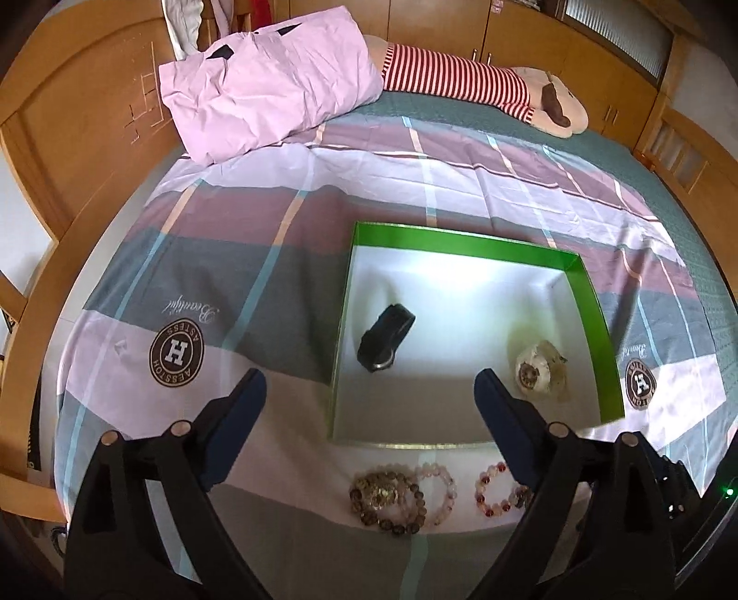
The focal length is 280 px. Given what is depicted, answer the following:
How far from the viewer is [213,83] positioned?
1.306ft

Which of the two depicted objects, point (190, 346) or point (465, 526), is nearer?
point (465, 526)

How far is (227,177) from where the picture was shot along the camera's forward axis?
1.432 ft

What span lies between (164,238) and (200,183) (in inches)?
4.98

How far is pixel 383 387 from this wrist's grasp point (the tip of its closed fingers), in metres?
0.139

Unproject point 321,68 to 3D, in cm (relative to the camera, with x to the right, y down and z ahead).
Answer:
(-10.8, -51.4, 49.1)

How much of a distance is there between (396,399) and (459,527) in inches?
5.67

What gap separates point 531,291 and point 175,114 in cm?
70.0

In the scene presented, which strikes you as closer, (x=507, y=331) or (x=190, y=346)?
(x=190, y=346)

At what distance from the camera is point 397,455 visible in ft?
0.732

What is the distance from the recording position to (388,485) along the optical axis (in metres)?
0.207

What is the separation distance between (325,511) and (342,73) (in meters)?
0.780

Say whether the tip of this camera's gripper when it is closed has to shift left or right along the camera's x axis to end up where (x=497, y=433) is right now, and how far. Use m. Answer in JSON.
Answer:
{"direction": "right", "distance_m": 0.046}

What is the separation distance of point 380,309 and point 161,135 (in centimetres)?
58.4

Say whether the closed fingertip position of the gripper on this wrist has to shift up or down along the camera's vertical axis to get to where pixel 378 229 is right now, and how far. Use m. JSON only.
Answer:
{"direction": "up", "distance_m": 0.100}

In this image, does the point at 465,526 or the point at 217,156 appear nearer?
the point at 465,526

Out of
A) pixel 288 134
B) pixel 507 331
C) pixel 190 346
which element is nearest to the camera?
pixel 190 346

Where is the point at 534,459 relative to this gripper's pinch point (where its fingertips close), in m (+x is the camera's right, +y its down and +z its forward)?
(0.048, 0.013, -0.070)

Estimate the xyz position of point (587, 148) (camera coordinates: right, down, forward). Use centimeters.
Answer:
(80.6, -53.5, 70.6)

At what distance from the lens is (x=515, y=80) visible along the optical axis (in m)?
0.674

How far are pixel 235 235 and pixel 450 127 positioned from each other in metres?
0.554

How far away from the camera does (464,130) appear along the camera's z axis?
0.582 m

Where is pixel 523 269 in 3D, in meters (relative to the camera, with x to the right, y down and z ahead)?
(0.188, -0.030, 0.309)

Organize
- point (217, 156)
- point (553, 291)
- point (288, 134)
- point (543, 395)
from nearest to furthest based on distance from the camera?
point (543, 395) → point (553, 291) → point (217, 156) → point (288, 134)

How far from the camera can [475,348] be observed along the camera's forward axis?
0.929 feet

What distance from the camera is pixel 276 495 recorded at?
0.193 m

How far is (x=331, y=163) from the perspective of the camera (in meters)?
0.459
